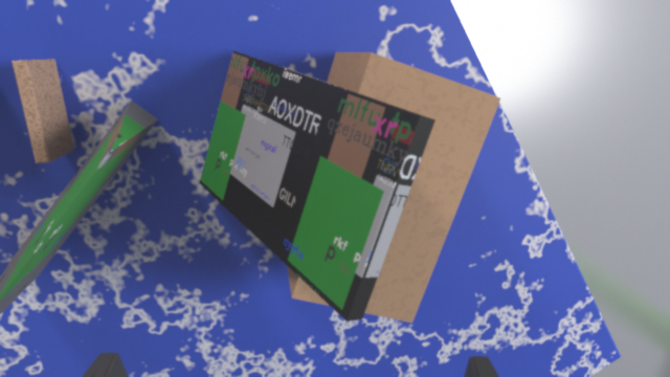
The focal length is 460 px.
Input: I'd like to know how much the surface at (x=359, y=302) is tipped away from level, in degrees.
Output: ~28°.
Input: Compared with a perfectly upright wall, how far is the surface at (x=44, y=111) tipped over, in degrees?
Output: ~0°.
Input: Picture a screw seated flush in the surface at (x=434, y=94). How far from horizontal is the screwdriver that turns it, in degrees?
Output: ~90°.
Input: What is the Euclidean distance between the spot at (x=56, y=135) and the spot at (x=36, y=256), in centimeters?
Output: ~7.4 centimeters.
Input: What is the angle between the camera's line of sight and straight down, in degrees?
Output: ~19°.
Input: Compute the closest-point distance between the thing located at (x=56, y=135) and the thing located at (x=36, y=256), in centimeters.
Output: ~0.8 centimeters.
